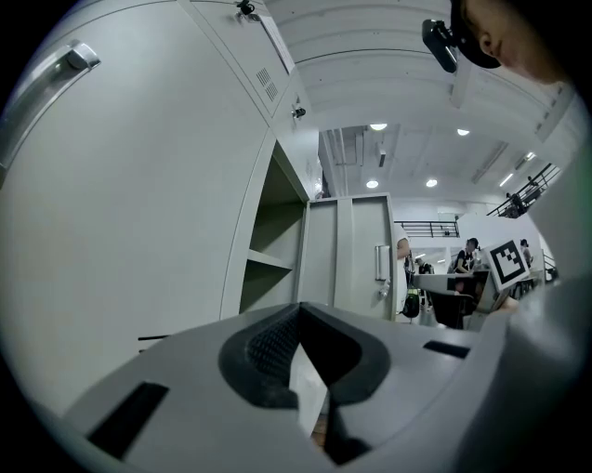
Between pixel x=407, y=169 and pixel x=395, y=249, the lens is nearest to pixel x=395, y=249.
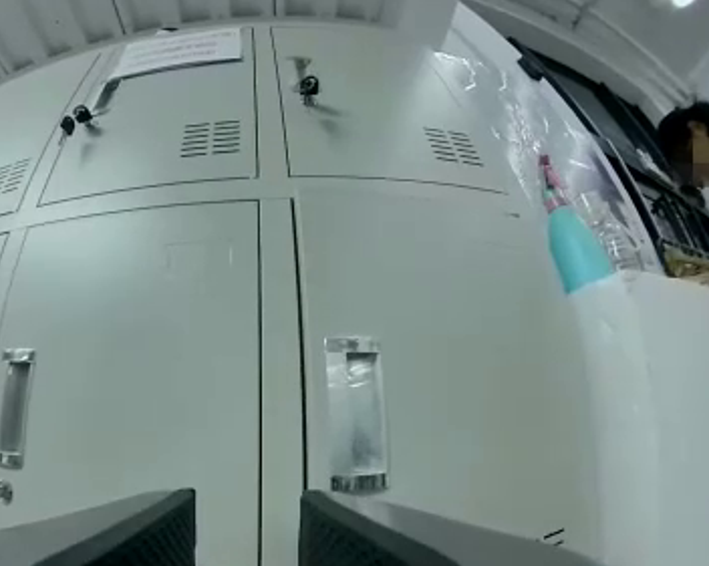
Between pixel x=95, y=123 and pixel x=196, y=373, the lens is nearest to pixel x=196, y=373.
